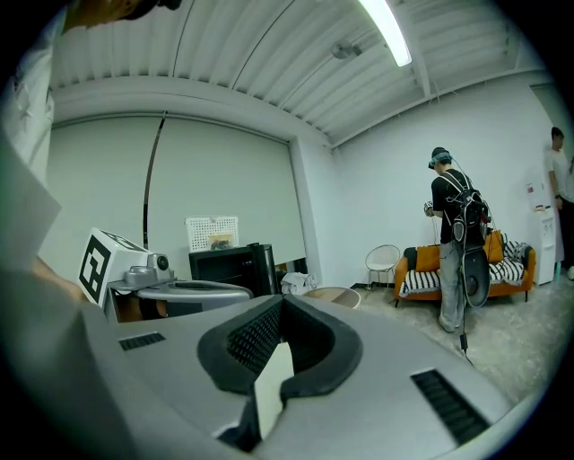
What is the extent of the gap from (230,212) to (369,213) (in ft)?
7.08

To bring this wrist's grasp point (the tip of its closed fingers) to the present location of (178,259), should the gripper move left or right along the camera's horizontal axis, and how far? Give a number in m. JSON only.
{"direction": "left", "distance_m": 0.917}

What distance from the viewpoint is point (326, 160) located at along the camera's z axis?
2.28m

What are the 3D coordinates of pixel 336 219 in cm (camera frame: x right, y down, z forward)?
(82.9, -12.0, 210.8)

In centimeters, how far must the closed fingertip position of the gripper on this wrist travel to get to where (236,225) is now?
87.2

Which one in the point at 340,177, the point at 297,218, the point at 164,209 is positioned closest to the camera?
the point at 164,209

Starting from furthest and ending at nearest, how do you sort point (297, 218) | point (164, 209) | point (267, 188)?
1. point (297, 218)
2. point (267, 188)
3. point (164, 209)

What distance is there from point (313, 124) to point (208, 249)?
253.0 cm

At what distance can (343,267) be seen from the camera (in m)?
2.03

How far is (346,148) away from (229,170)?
7.431 feet

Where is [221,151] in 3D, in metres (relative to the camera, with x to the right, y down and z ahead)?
(-0.739, -0.869, 1.355)

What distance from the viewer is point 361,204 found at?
221.4 centimetres

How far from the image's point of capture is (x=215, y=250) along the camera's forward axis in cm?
68.7

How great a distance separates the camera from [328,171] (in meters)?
2.25

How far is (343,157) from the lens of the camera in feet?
7.88

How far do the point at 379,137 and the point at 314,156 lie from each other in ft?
4.10

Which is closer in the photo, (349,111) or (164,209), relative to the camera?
(164,209)

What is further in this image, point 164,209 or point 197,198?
point 197,198

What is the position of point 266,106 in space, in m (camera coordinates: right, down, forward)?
(-0.259, -1.683, 1.515)

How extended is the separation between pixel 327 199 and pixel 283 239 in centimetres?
97.6

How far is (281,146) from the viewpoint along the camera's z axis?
195.2cm

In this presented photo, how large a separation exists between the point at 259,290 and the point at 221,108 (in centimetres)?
192.8

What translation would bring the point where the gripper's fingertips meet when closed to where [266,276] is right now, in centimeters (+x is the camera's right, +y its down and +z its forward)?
(-10.4, 24.0, 67.1)

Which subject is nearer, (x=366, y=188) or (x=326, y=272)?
(x=326, y=272)

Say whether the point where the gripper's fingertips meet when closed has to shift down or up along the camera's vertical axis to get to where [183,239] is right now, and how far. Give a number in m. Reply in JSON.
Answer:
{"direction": "down", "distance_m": 0.056}

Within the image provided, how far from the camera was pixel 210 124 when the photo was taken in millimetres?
1300

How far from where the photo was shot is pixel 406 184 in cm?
161.1
